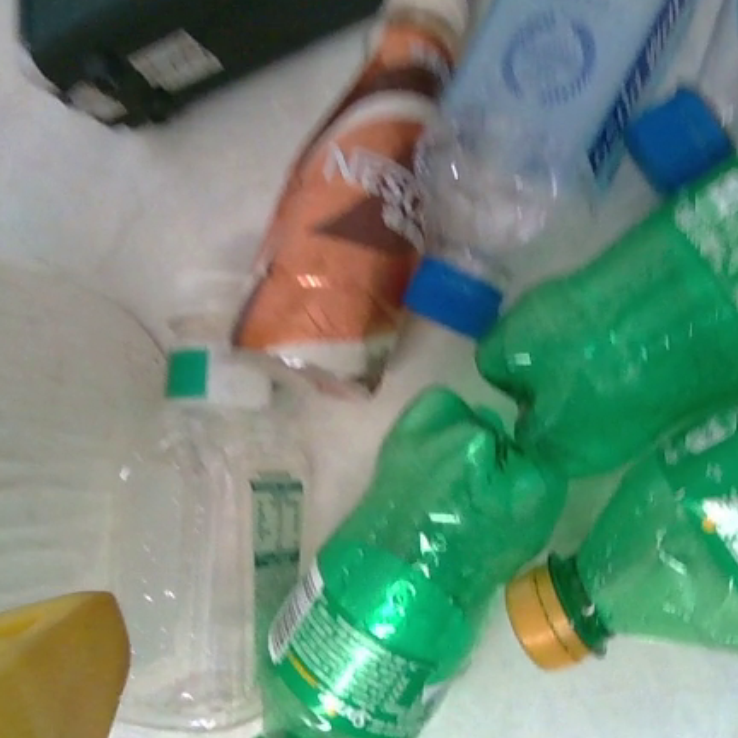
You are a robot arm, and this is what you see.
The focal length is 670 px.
is the brown bottle at pixel column 332, row 233 to the right of the robot's gripper?
=> No
Should the gripper go up or down in the frame to retreat from the black box at pixel column 154, row 28?
=> Down
The green cap at pixel column 190, row 374 is fixed in place; which horizontal direction should the yellow cap at pixel column 544, row 619 be shifted to reach it?
=> Left
Quick one: left or right to back the gripper off from the black box at pixel column 154, row 28?
=> Right
To drag the black box at pixel column 154, row 28 across to the green cap at pixel column 190, row 374, does it go up or down in the image?
=> Down
As seen in the frame, should the yellow cap at pixel column 544, row 619 be carried up or down to reach the black box at pixel column 154, row 28?
=> Up
Which vertical direction in the frame gets the brown bottle at pixel column 332, row 233 over to the black box at pixel column 154, row 28?
=> Up
